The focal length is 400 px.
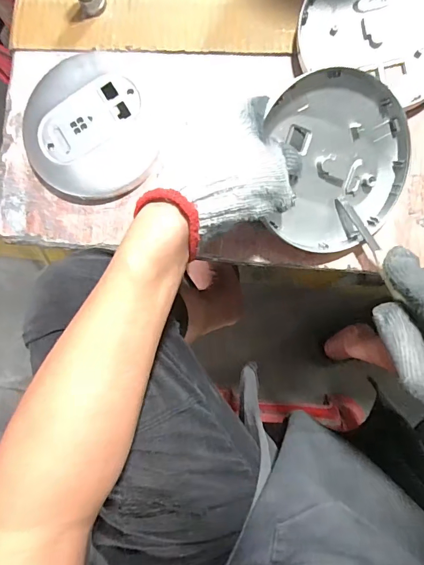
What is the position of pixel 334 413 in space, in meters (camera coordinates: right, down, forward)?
(0.259, 0.278, 0.850)

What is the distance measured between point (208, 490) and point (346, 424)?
0.55 meters

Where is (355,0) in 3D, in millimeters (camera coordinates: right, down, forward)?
(126, -249, 354)

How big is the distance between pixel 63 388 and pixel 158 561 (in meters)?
0.20

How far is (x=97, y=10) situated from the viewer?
1.267ft

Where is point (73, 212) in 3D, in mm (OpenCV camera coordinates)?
(-132, -67, 382)

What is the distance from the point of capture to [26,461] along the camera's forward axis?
0.800 feet

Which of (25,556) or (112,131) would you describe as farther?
(112,131)

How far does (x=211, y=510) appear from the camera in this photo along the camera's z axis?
35.4cm

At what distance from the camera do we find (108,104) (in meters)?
0.36

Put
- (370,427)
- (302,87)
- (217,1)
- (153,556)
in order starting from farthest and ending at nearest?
1. (370,427)
2. (217,1)
3. (153,556)
4. (302,87)

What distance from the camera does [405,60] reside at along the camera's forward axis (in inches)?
13.89

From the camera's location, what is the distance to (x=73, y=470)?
0.24 m

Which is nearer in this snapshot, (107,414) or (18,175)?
(107,414)

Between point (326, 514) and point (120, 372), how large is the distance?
245 mm

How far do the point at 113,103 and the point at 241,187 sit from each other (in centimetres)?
18.0

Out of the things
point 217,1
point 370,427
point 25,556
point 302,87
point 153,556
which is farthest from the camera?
point 370,427

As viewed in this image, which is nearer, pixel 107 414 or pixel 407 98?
pixel 107 414

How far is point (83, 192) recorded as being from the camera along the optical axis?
14.62 inches

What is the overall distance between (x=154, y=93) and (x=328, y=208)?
185 millimetres

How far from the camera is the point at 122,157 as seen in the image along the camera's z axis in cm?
36.4

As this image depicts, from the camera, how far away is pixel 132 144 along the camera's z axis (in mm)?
363

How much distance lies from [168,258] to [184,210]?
3.3cm
